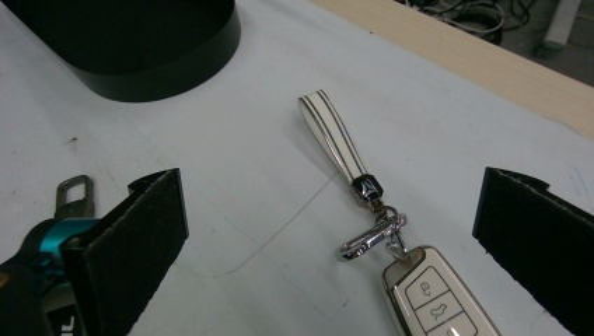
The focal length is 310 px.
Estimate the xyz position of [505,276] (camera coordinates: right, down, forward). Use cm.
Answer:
(11.3, 5.8, 16.3)

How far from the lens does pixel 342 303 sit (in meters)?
0.160

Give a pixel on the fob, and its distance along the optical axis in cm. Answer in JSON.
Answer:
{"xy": [433, 294], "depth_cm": 14.5}

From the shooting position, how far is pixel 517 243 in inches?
3.00

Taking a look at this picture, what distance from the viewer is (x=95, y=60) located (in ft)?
0.877

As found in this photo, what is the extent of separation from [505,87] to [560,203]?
9.13 inches

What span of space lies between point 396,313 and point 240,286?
0.270 ft

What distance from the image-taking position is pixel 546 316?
0.153 meters

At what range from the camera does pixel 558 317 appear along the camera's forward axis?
0.066 meters

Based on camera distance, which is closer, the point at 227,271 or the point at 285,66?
the point at 227,271

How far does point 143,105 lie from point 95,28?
0.414ft

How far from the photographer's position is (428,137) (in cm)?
21.1

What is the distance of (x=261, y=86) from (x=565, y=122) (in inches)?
9.13

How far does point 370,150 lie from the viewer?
208 mm

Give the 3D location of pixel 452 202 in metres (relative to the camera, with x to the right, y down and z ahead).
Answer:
(0.097, 0.021, 0.186)

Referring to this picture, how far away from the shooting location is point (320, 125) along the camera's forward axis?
20.0cm

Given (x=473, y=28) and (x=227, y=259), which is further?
(x=473, y=28)

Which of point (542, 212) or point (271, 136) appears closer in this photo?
point (542, 212)
